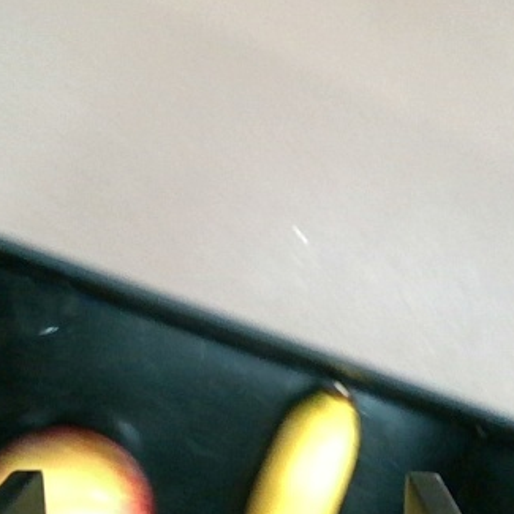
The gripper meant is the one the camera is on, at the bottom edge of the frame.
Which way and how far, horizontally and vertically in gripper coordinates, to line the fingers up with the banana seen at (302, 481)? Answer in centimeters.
3.0 centimetres to the right, 5.6 centimetres down
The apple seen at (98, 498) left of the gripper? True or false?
True
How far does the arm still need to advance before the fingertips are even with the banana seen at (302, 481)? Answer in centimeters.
14.5 centimetres
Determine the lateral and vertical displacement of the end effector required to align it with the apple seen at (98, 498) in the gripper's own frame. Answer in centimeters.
5.8 centimetres to the left, 3.7 centimetres down
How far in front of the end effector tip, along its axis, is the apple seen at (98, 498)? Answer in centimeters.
8.4 centimetres
